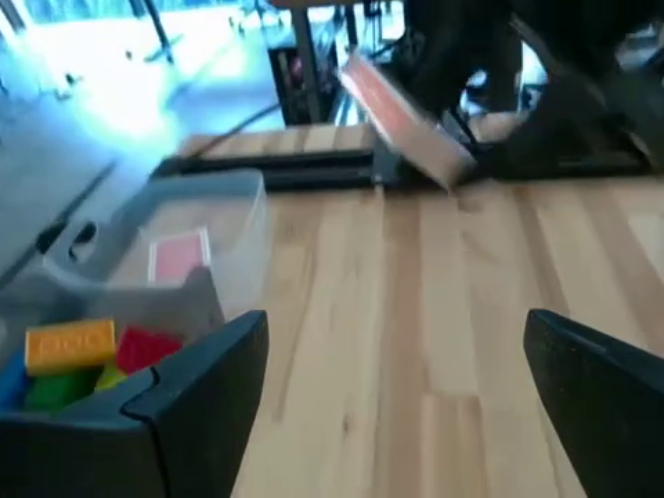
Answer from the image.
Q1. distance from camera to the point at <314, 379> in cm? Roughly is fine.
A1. 38 centimetres

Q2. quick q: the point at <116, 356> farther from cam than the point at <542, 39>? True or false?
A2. True

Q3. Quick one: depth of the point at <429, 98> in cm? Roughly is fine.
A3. 28 centimetres

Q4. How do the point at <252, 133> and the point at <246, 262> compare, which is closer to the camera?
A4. The point at <246, 262>

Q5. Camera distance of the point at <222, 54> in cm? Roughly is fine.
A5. 398 centimetres

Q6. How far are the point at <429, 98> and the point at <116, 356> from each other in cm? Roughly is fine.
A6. 31 centimetres

